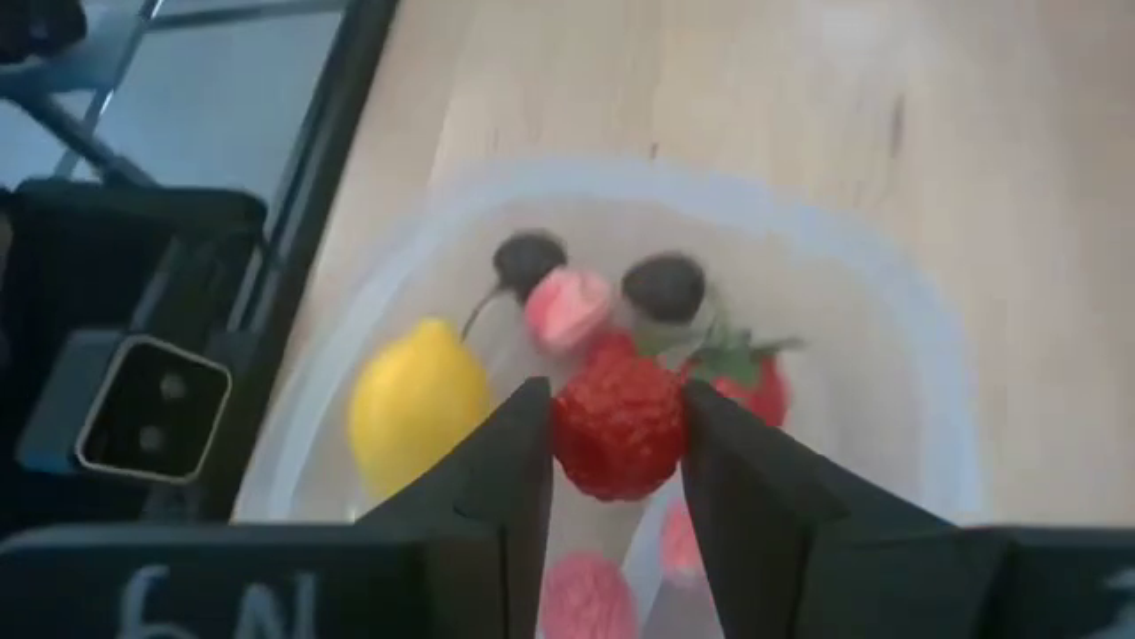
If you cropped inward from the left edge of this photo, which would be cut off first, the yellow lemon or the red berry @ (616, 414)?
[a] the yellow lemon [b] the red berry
a
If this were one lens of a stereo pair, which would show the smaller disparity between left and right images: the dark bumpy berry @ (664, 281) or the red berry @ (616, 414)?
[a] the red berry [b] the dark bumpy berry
b
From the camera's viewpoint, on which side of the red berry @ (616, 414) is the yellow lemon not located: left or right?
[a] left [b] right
b
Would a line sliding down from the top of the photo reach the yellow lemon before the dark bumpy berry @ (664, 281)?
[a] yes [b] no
b
